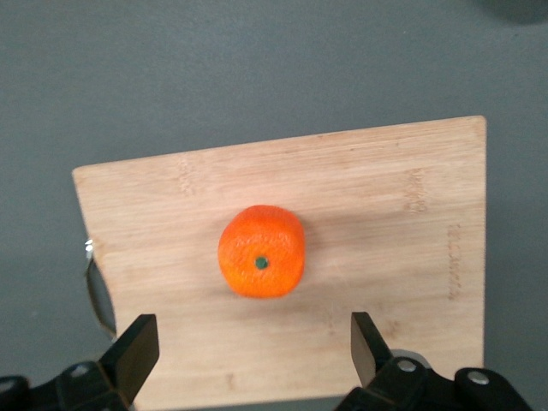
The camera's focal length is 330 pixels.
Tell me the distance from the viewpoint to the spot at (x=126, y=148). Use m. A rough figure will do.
0.28
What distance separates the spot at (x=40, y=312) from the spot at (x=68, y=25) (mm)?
254
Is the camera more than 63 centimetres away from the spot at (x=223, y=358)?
no
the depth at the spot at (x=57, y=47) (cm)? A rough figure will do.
26
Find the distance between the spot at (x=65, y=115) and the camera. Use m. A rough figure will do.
0.27
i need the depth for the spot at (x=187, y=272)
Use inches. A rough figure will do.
11
